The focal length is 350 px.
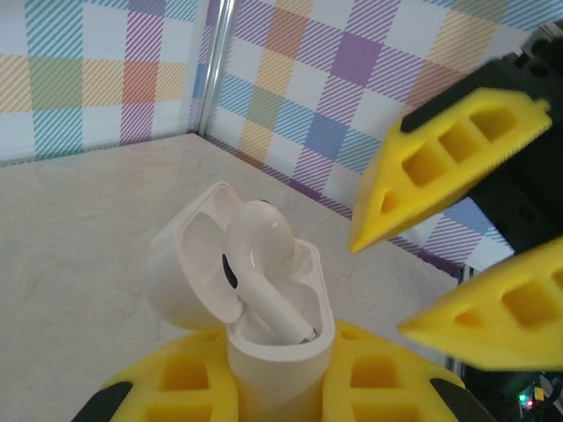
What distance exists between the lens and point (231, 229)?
7.3cm

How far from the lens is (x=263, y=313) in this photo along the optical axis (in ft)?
0.218

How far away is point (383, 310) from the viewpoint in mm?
528

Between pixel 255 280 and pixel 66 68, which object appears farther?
pixel 66 68

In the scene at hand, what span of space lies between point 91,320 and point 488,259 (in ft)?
2.386

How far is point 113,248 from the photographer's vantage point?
0.468 m

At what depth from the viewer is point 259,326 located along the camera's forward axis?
6.8cm

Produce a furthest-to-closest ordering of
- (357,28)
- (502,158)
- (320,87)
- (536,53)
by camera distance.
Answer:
1. (320,87)
2. (357,28)
3. (536,53)
4. (502,158)

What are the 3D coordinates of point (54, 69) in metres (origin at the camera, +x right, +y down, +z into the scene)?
(-0.368, -0.237, 0.568)

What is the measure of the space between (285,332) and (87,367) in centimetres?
34.4

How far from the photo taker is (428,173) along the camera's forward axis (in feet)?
0.336

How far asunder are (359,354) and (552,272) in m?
0.055

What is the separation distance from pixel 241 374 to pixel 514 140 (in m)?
0.092

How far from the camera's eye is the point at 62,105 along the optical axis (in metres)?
0.607

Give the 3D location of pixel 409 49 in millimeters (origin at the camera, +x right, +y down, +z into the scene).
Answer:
(260, -318, 669)

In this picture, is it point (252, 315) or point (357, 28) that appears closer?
point (252, 315)

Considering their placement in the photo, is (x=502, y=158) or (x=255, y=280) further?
(x=502, y=158)

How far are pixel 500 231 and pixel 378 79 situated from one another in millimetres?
645

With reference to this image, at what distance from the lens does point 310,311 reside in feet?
0.233

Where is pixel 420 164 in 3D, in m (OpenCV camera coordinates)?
(0.043, -0.014, 0.103)

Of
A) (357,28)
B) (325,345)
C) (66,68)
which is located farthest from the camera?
(357,28)

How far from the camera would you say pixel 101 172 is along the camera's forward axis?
2.027 ft

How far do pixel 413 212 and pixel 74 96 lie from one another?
27.16 inches
